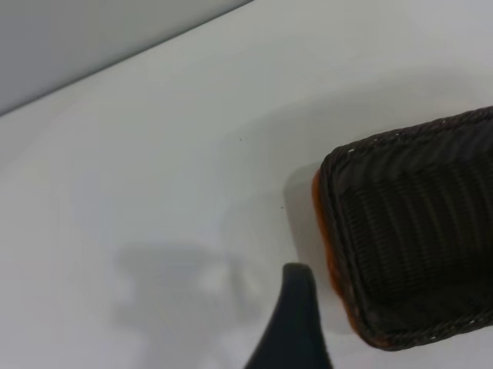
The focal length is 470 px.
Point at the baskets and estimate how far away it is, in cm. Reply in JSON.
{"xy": [416, 239], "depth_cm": 53.3}
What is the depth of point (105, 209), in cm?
56.7
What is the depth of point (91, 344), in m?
0.539
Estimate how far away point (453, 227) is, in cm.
54.0
